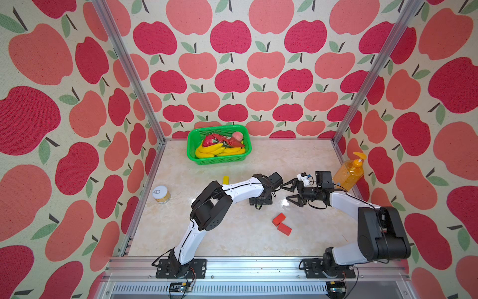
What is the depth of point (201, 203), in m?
0.560
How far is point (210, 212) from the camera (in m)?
0.535
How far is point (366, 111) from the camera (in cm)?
98.3
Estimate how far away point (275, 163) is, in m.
1.114
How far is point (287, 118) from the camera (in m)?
1.162
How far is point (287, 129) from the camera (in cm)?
123.1
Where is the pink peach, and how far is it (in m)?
(238, 135), 1.156 m
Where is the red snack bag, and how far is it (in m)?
(214, 139), 1.101 m
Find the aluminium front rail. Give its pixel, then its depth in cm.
(380, 281), 77.7 cm
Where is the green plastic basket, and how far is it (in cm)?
(196, 134), 115.3 cm
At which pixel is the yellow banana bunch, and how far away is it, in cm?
(213, 150), 106.4 cm
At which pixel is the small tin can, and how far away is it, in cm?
(160, 193), 91.8 cm
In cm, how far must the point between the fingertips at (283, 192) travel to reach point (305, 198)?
11.0
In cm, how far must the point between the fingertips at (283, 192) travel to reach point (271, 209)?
11.2
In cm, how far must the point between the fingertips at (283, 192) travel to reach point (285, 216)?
11.6
